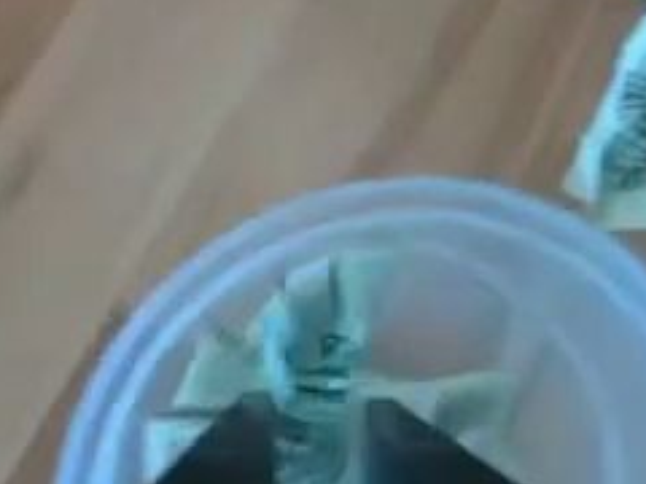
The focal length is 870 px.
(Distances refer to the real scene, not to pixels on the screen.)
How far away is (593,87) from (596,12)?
0.02m

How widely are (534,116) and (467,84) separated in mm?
19

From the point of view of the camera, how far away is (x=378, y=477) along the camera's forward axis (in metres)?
0.09

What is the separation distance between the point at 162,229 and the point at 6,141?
0.04m

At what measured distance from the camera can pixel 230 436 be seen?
9.0 cm

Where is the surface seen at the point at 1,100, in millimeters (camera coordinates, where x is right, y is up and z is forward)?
(-74, 33, 197)

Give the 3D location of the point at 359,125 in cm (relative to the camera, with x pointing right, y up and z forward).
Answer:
(0.8, 2.8, 21.7)

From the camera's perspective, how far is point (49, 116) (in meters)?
0.20

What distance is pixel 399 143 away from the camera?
0.720ft

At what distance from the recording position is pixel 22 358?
0.19 m

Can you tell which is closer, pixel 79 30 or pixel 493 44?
pixel 79 30

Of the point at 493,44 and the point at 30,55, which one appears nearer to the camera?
the point at 30,55

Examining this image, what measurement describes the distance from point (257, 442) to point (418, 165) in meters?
0.14

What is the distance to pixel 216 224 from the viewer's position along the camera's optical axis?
0.679 feet

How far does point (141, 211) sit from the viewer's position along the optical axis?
0.20 metres

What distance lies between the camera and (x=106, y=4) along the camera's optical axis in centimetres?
20.5
